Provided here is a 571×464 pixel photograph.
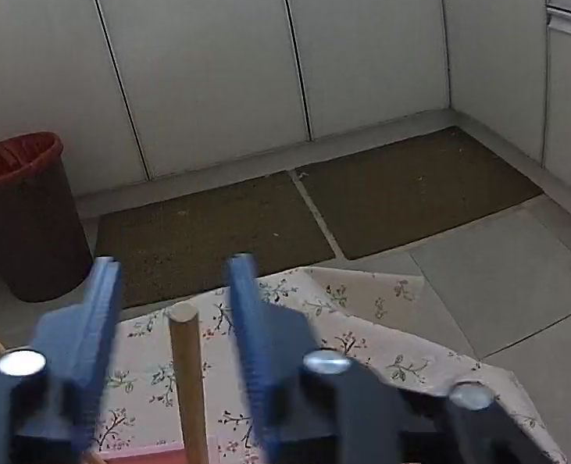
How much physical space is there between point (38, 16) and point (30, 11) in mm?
22

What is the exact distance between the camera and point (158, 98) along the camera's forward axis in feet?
3.344

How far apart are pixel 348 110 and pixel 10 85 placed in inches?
31.74

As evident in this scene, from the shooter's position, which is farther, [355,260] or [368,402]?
[355,260]

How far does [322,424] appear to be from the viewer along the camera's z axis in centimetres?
7.7

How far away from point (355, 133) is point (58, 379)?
1.178 meters

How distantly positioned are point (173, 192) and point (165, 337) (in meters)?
0.786

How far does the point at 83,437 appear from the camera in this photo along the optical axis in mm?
69

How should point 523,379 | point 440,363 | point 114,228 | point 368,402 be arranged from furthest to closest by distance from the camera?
1. point 114,228
2. point 523,379
3. point 440,363
4. point 368,402

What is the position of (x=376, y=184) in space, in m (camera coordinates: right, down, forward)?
(0.214, -0.105, 1.117)

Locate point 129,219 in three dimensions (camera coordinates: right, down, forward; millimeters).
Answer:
(-380, -28, 1138)

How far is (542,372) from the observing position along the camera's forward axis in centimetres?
63.3

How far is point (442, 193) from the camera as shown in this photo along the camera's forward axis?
1.049 metres

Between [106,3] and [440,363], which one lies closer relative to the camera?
[440,363]

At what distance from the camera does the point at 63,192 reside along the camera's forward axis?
87.5 cm

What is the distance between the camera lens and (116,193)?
1132 mm

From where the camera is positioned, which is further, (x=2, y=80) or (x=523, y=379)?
(x=2, y=80)

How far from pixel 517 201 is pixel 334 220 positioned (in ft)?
1.351

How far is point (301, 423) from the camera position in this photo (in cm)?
7.7

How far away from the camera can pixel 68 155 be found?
1.040 meters

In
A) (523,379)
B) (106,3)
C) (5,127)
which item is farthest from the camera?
(5,127)

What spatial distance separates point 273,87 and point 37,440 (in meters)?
1.073

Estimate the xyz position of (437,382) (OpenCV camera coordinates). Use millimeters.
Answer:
(128, 124, 369)
